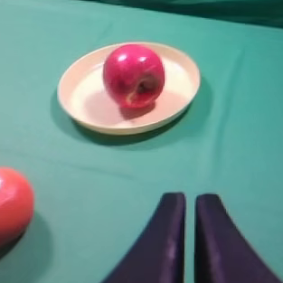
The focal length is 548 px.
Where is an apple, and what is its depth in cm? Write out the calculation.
Pixel: (134, 74)
Endpoints: (116, 49), (153, 103)
Size in the image = √((153 - 116)² + (103 - 49)²) = 65 px
Actual size ≈ 7.2 cm
Depth = focal length × actual size / size in the image = 548 × 7.2 / 65 = 60.7 cm
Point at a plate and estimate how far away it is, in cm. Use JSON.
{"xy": [180, 92], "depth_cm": 65.9}
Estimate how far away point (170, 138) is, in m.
0.59
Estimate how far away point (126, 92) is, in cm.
57.5
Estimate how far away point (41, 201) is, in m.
0.52
